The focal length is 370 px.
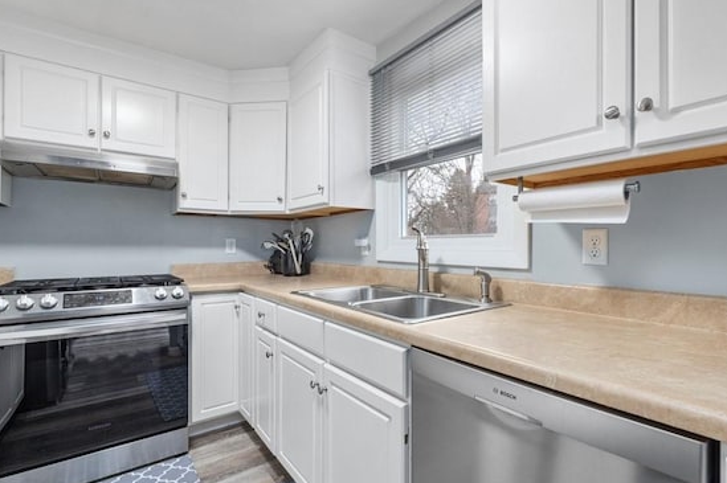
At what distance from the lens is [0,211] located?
222 centimetres

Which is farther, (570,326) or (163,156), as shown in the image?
(163,156)

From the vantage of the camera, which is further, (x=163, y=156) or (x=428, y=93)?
(x=163, y=156)

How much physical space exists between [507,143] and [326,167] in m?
1.23

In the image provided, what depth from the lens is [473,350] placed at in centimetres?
84

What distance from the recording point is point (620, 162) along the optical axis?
2.93 ft

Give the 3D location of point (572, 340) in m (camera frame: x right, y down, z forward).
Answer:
(0.52, 0.25, 0.88)

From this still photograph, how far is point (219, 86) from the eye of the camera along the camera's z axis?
260 centimetres

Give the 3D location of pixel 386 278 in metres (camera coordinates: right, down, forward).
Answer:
(0.13, 0.21, 2.10)

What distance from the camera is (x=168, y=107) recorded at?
243 cm

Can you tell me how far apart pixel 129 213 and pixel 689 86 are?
9.39ft

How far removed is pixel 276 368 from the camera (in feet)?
5.93

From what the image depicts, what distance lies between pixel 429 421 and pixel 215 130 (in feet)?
7.63

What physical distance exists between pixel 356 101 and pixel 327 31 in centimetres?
40

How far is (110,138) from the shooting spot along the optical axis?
225 cm

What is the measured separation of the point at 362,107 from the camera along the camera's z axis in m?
2.24

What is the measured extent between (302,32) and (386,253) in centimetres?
135

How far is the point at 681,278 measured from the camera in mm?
1001

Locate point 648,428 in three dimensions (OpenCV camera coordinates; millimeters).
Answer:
(456, 299, 562)

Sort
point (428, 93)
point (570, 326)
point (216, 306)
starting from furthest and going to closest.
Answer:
point (216, 306) > point (428, 93) > point (570, 326)

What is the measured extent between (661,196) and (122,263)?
2857 millimetres

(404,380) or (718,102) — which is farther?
(404,380)

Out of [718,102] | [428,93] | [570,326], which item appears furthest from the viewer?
[428,93]
